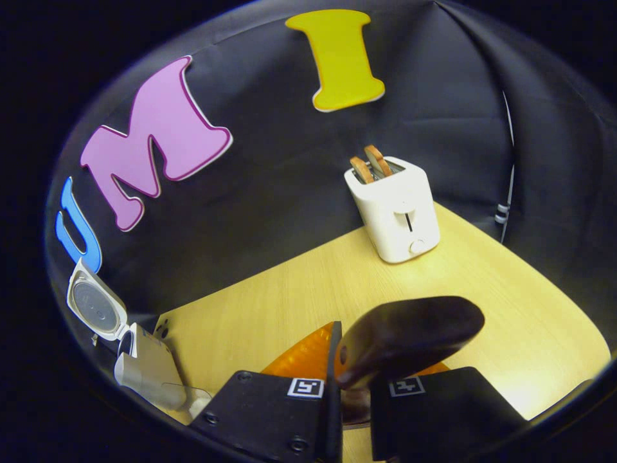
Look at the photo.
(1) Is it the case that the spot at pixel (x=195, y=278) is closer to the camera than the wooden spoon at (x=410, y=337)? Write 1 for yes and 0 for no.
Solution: 0
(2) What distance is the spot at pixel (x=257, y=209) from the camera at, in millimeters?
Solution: 434
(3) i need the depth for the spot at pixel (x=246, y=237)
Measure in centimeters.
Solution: 47.1
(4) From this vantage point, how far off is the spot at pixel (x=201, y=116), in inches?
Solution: 10.7
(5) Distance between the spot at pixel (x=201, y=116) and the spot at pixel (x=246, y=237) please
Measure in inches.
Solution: 12.4
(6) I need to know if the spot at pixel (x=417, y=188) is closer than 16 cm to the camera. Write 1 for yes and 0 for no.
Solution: 0
